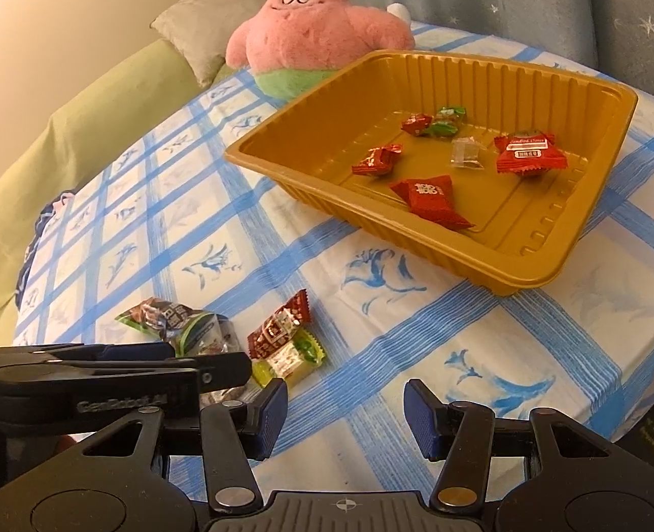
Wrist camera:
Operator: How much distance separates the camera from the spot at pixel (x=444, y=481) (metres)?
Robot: 0.058
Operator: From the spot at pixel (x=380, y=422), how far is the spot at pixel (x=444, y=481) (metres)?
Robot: 0.139
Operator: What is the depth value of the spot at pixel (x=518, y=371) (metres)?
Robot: 0.175
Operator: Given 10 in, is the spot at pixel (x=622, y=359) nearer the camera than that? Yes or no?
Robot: yes
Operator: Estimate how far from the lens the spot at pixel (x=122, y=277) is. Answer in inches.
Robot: 15.4
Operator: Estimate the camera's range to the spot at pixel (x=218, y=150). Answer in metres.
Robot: 0.492
